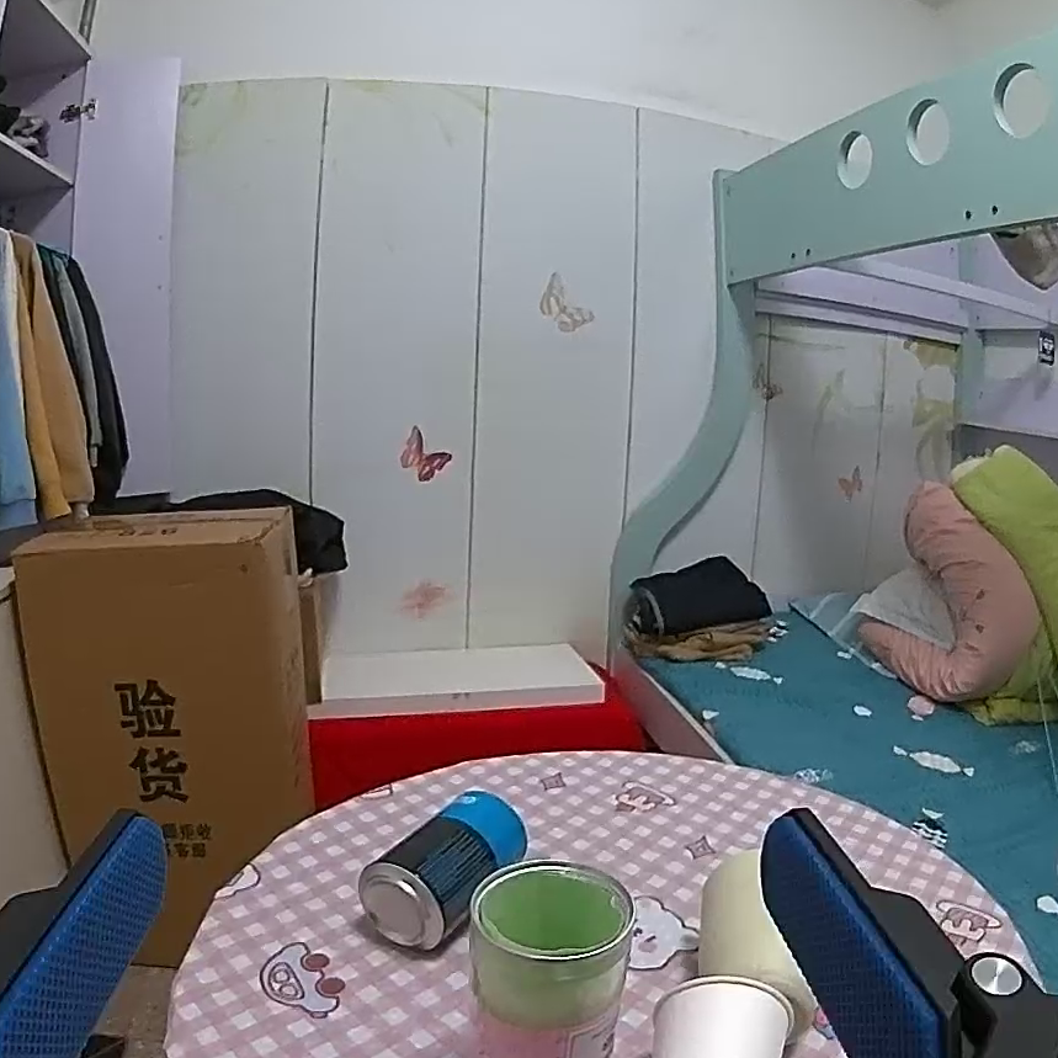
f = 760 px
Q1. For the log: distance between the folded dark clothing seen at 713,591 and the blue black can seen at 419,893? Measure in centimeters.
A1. 144.3

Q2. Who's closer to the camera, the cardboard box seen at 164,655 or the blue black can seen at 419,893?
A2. blue black can

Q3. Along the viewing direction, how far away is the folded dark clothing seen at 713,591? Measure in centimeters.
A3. 171.0

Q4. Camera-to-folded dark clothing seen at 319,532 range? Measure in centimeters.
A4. 160.9

